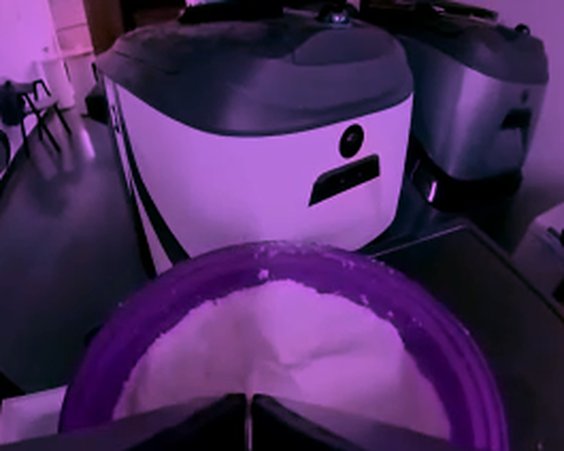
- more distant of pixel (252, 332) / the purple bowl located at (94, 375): Pixel (252, 332)
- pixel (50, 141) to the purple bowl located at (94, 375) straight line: 3.536 m
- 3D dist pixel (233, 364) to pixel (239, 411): 0.050 m
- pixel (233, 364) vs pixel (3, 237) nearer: Pixel (233, 364)
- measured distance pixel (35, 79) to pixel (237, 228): 3.941 m
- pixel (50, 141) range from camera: 2.705 m
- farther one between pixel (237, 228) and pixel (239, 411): Pixel (237, 228)
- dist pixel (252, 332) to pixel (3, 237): 2.340 m
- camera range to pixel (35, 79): 2.854 m
